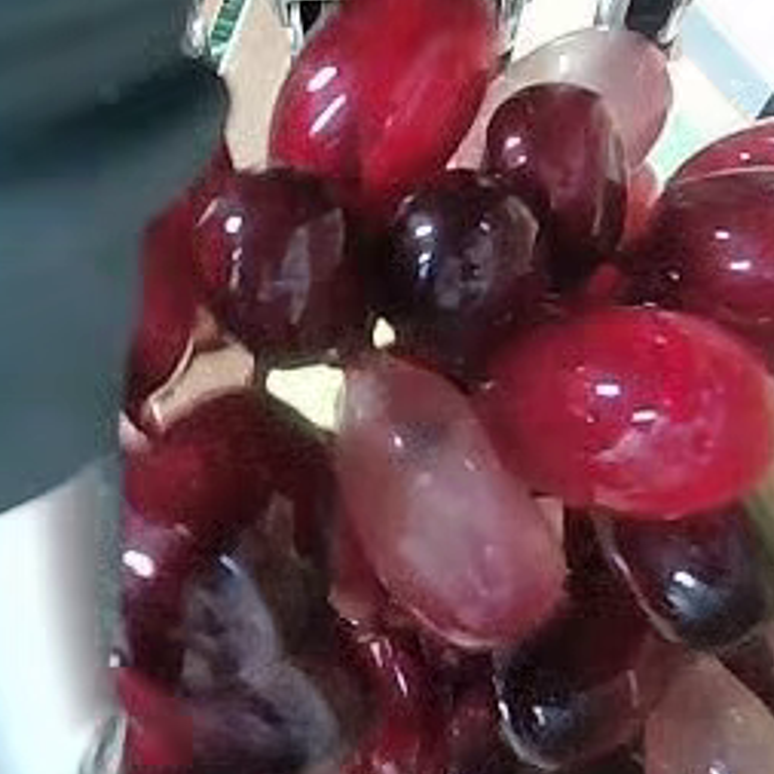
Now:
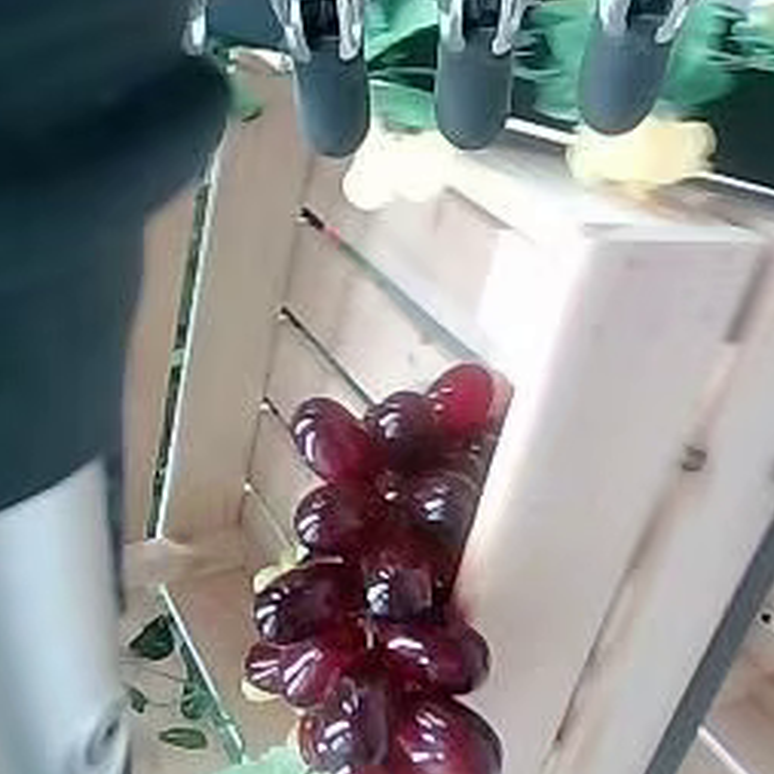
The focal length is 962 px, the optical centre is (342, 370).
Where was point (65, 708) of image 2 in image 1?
on the gripper
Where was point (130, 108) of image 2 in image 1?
on the gripper
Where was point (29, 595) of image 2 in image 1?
on the gripper
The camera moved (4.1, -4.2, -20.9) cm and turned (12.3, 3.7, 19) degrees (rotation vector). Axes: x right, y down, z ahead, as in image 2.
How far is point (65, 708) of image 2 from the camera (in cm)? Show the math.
In image 1: it moves with the camera, so can't triangulate
Depth ~ 8.4 cm
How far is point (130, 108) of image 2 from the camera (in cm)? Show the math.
In image 1: it moves with the camera, so can't triangulate
Depth ~ 6.1 cm
